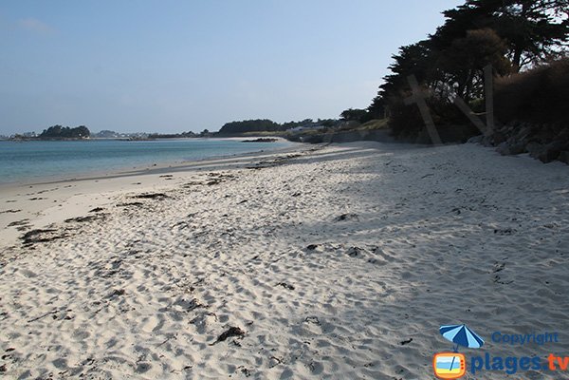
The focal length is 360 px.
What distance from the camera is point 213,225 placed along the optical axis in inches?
338

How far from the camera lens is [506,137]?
18.2 metres

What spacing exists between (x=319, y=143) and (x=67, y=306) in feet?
216

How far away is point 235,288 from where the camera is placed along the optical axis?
5.16 metres

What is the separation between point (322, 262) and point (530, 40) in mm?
33414

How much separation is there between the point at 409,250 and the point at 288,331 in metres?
2.85

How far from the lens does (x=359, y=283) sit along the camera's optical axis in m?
4.95

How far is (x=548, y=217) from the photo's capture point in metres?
6.58

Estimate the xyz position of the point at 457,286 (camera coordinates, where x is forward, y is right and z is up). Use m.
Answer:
(4.56, 2.20, -1.23)

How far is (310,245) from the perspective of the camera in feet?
21.5

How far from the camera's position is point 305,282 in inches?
203

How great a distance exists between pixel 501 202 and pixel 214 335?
711 centimetres

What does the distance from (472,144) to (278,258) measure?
19610mm

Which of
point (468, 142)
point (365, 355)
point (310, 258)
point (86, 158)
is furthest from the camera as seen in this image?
point (86, 158)

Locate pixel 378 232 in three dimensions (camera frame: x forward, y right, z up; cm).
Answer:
(697, 184, -82)

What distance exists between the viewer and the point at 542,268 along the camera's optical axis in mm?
4672

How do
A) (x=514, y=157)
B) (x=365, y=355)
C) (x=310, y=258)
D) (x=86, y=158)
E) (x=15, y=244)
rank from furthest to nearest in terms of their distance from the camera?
(x=86, y=158) > (x=514, y=157) > (x=15, y=244) > (x=310, y=258) > (x=365, y=355)

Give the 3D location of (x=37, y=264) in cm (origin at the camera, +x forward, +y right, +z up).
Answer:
(674, -465, -140)

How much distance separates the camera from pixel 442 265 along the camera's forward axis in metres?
5.21

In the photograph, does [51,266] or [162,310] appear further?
[51,266]

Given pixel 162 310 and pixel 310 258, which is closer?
pixel 162 310

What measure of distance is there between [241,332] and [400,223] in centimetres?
447

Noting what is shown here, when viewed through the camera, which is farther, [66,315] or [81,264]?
[81,264]
